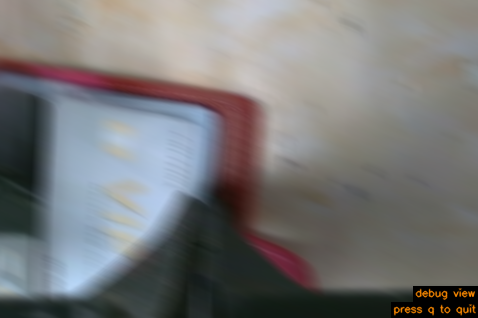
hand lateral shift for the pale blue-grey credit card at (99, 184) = 35 mm to the left
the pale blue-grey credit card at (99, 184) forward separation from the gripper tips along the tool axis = 12 mm
